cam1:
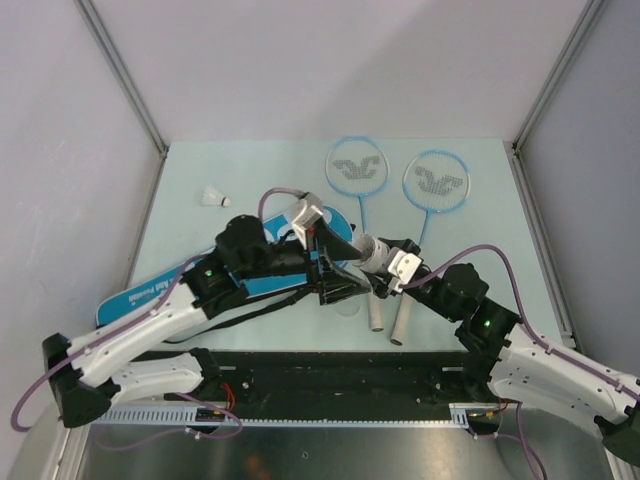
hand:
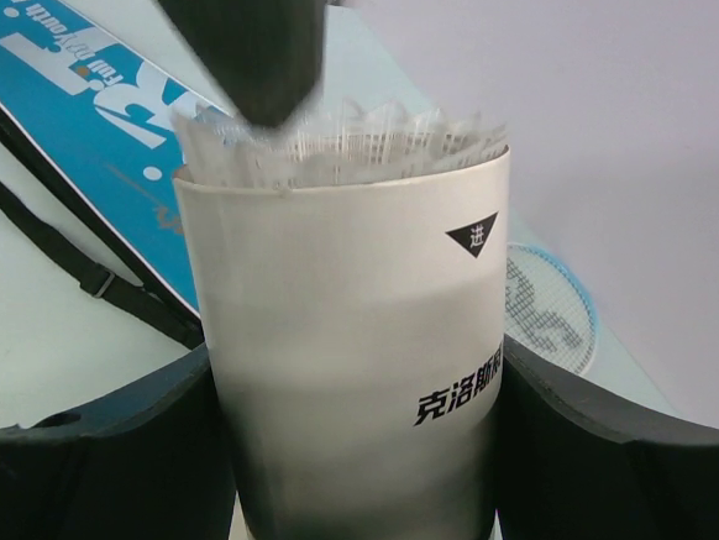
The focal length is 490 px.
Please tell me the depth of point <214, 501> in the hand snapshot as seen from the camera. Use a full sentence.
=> Measured from the camera, point <214, 501> in the hand snapshot is 103 mm away.
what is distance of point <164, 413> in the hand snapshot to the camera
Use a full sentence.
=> Point <164, 413> in the hand snapshot lies at roughly 80 mm from the camera.
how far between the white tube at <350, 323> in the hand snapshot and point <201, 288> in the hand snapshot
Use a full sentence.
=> Point <201, 288> in the hand snapshot lies at a distance from the white tube at <350, 323> in the hand snapshot of about 28 mm.
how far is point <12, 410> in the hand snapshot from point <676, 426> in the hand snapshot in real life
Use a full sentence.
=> In the real scene, point <676, 426> in the hand snapshot and point <12, 410> in the hand snapshot are separated by 365 mm, point to point.
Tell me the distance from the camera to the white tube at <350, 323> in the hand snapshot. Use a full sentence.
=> Measured from the camera, the white tube at <350, 323> in the hand snapshot is 75 mm away.
